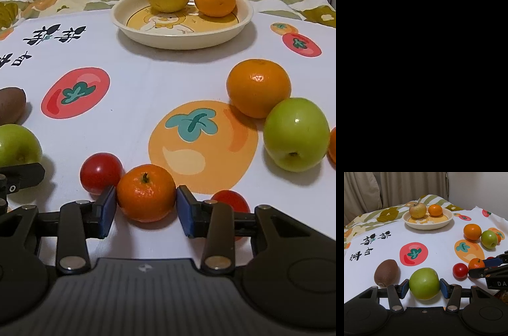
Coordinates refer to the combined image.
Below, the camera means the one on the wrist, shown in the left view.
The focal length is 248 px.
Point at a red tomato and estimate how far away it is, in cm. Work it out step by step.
Location: (100, 172)
Edges: (80, 183), (120, 161)
Span in the image = sqrt((120 - 80)**2 + (183 - 161)**2) = 46 px
True span ~ 3.3 cm
Depth = focal length * true span / span in the image = 248 * 3.3 / 46 = 17.8 cm
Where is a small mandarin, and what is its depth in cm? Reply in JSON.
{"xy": [145, 192], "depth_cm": 13.1}
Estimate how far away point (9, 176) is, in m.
0.14
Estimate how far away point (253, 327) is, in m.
0.03
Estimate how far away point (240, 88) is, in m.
0.19
